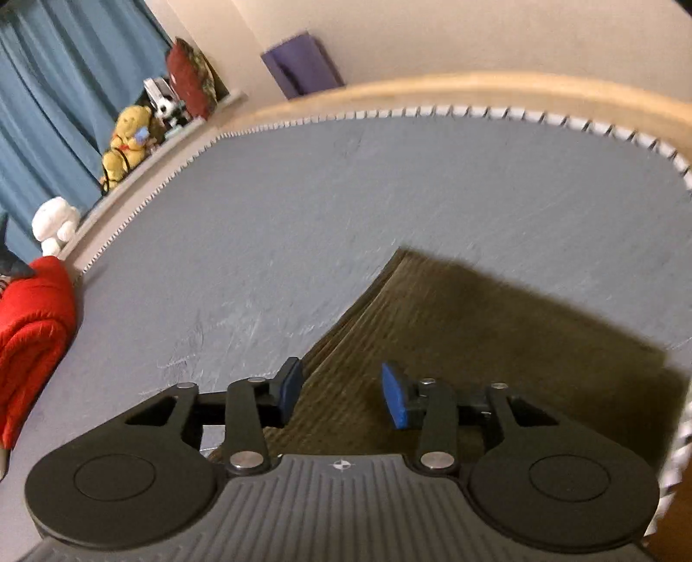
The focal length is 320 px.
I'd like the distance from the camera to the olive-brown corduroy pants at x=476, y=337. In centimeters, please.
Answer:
19.3
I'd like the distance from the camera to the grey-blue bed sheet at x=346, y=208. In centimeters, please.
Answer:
39.7
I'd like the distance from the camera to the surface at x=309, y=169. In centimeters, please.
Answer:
52.8
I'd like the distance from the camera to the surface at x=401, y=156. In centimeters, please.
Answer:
42.6
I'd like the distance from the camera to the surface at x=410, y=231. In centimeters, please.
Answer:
31.7
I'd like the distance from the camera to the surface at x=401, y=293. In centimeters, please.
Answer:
23.8
